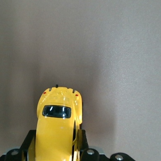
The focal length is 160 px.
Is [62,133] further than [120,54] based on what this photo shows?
No

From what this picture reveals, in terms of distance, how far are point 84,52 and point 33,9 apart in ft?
0.24

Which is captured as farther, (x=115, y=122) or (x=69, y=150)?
(x=115, y=122)

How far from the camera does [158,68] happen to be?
171 millimetres

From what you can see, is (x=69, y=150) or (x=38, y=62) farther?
(x=38, y=62)

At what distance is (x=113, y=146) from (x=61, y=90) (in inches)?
3.25

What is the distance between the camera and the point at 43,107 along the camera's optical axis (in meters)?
0.14

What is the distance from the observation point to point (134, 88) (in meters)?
0.17

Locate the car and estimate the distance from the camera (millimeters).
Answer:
[57, 134], 138 millimeters

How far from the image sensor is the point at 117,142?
17.5cm

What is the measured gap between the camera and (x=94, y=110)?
6.89 inches

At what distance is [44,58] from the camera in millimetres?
175

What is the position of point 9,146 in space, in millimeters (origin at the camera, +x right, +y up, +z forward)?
(-82, -76, 181)

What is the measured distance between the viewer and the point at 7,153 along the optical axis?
11.4 centimetres

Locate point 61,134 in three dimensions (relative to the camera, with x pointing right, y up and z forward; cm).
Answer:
(-1.7, -4.6, 13.9)

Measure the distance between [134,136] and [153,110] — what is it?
0.03 m

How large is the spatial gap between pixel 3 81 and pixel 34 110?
0.05 meters

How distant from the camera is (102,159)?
11.9 cm
